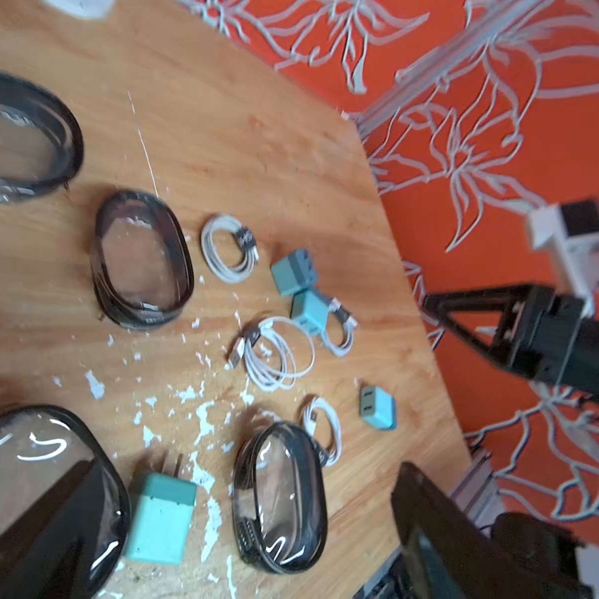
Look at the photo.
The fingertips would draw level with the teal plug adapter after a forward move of 6.9 cm.
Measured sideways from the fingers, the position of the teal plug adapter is 5.9 cm left.
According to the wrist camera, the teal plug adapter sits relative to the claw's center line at 13.3 cm down.
